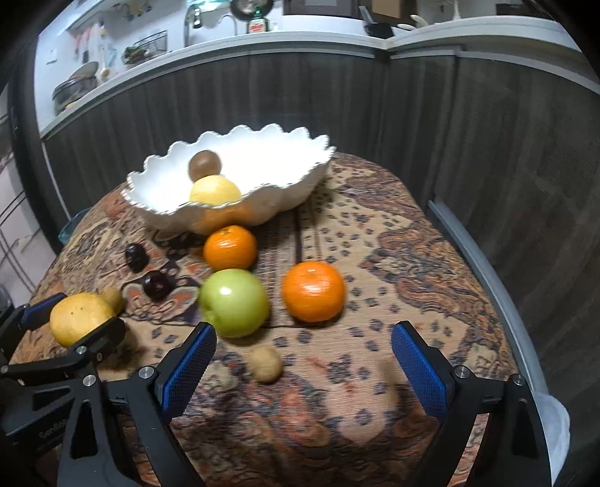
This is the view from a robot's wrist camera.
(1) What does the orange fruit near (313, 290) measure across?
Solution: Somewhere near 4.3 cm.
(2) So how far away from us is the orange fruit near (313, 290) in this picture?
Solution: Depth: 15.0 cm.
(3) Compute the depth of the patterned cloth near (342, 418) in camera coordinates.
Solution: That's 11.3 cm.
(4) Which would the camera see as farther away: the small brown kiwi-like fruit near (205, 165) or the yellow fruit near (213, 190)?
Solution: The small brown kiwi-like fruit is farther.
